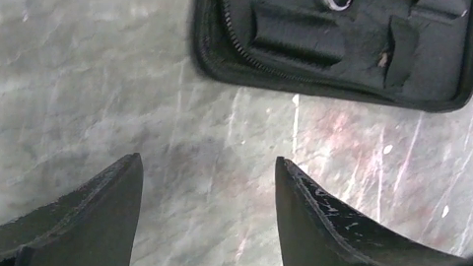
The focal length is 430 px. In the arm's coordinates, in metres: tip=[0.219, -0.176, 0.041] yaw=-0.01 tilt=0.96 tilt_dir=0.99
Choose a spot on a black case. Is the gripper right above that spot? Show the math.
Black case: at (387, 51)
Spot straight below the gripper: (164, 150)
Gap right in the image ~ 0.133 m
Gap up in the image ~ 0.042 m
Image right, in the arm's axes = (cos(yaw), sin(yaw)) = (cos(-0.01), sin(-0.01)) = (1.000, -0.010)
Image up, in the arm's axes = (-sin(yaw), cos(yaw)) = (0.010, 1.000)
Move = gap right * image right + gap up * image up = 0.133 * (1.000, -0.010) + 0.042 * (0.010, 1.000) = (0.133, 0.041) m
Target = tip + move = (0.219, -0.176) + (0.133, 0.041) = (0.352, -0.135) m
Length of the move = sqrt(0.133**2 + 0.041**2) = 0.139 m
Lined up (within 0.02 m)? 0.139 >= 0.02, so no
